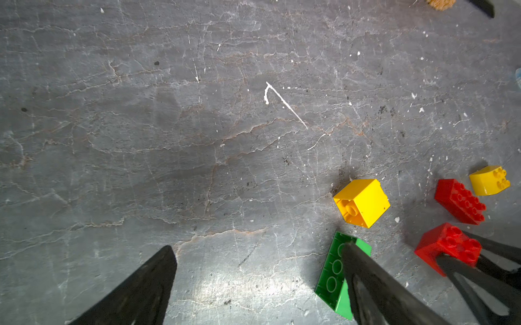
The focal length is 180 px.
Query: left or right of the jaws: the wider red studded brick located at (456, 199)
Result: right
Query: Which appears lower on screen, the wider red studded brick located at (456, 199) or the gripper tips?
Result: the gripper tips
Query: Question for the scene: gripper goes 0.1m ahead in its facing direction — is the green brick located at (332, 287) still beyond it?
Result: no
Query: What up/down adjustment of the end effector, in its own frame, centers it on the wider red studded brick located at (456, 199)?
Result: 6.9cm down
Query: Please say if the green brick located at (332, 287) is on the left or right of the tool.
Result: right
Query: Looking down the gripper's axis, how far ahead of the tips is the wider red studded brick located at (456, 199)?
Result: 12.7cm
